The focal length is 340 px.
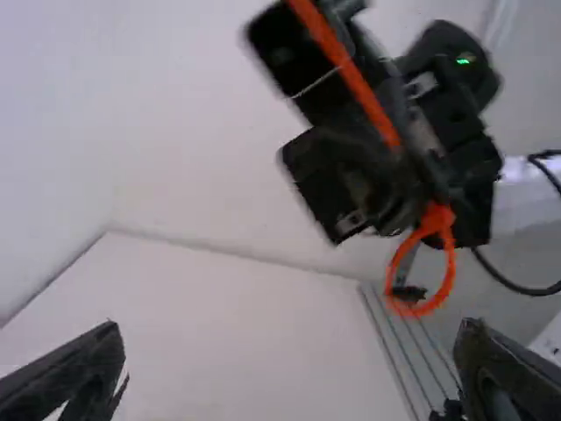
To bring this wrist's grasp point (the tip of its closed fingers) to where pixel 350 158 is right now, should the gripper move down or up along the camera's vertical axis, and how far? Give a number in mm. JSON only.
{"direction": "up", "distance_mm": 61}

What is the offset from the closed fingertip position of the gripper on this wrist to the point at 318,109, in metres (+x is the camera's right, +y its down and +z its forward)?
(0.016, -0.092, 0.092)

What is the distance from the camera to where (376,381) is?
61.7 cm

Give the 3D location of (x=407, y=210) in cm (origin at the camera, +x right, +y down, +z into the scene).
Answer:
(4.9, -0.2, 14.1)

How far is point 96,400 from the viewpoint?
0.269ft

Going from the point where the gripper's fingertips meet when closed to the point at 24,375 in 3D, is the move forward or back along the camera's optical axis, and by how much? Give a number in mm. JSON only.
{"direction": "back", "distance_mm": 30}

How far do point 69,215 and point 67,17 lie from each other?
370mm

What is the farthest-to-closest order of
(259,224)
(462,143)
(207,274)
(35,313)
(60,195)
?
(259,224)
(207,274)
(60,195)
(35,313)
(462,143)

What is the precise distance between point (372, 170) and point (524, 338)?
44.21 inches

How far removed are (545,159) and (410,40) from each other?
1.876 ft

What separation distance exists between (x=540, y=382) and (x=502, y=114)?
0.858m

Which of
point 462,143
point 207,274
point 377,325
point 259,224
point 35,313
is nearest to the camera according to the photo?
point 462,143

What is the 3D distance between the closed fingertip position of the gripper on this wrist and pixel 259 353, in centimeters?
56.6

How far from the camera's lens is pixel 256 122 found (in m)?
0.799

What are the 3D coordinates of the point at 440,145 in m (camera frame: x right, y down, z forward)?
(0.085, -0.038, 0.189)

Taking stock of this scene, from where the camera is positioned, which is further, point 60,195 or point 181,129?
point 181,129

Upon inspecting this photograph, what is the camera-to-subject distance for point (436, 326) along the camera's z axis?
96.5 centimetres

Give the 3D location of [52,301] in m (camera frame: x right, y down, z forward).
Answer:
(-0.430, 0.159, 0.617)

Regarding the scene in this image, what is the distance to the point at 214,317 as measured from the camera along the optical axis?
681 mm

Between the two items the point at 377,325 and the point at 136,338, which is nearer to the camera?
the point at 136,338

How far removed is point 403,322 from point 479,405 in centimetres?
74.3

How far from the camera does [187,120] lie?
79.3 centimetres

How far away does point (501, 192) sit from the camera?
0.269 metres

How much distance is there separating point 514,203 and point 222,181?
677 millimetres

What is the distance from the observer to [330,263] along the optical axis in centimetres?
93.6

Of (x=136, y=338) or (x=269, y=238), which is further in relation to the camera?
(x=269, y=238)

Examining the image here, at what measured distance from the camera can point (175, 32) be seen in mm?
724
